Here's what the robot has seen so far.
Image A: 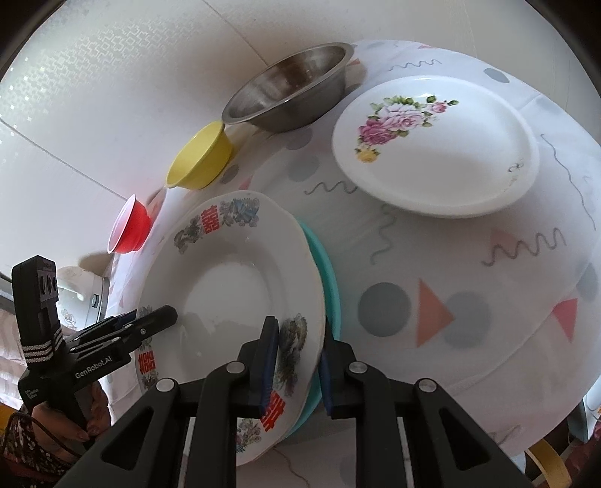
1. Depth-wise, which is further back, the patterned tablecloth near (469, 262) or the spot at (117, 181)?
The spot at (117, 181) is further away.
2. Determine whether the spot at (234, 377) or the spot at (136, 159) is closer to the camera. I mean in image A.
The spot at (234, 377) is closer.
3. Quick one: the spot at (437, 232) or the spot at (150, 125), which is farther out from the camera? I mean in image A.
the spot at (150, 125)
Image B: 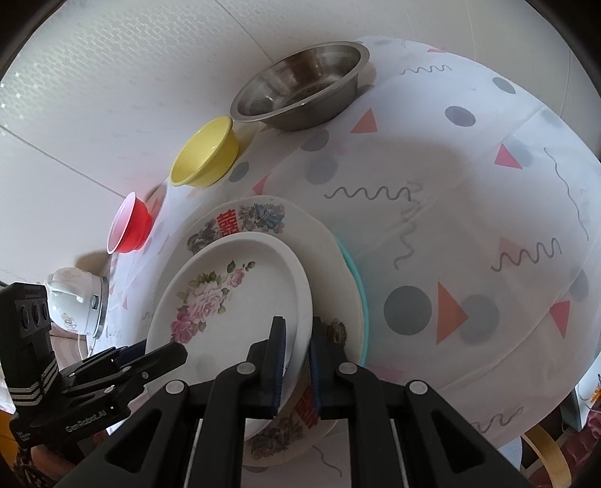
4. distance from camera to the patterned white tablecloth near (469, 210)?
Maybe 0.119 metres.
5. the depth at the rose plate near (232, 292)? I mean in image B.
Around 0.172 metres.
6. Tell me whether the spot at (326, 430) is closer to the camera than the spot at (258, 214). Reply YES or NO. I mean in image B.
YES.
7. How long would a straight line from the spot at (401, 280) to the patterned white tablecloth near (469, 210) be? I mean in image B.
Close to 0.069 metres.
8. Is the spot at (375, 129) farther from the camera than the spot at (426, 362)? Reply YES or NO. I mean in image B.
YES.
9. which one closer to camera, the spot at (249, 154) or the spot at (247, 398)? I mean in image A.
I'd say the spot at (247, 398).
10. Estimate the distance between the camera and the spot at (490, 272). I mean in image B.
I'd estimate 0.103 metres.
